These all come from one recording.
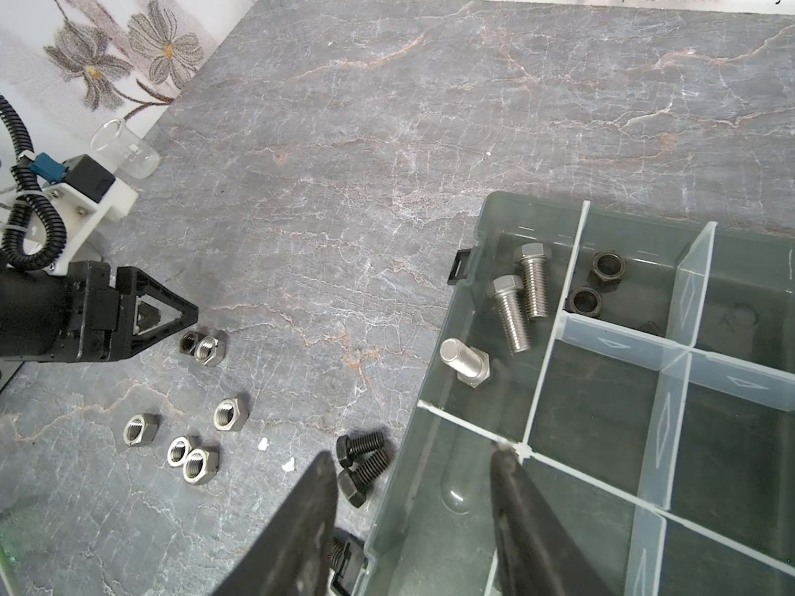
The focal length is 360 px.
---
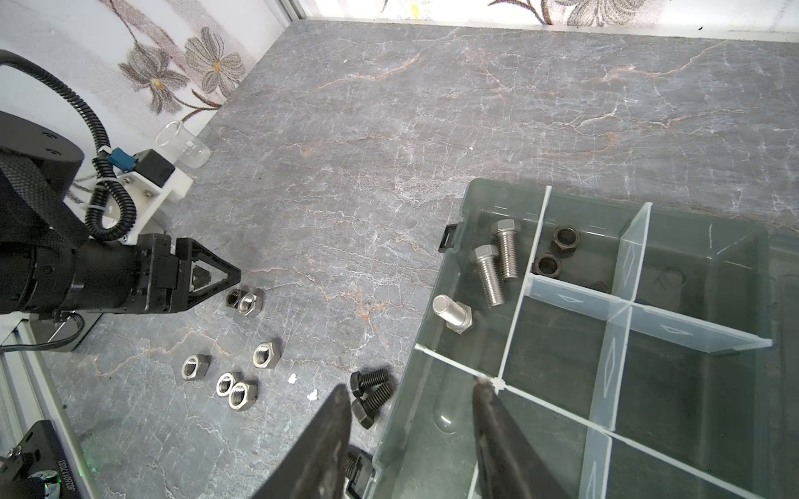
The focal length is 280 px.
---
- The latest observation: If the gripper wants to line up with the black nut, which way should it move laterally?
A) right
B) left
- A
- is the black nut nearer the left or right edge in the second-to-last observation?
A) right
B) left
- A
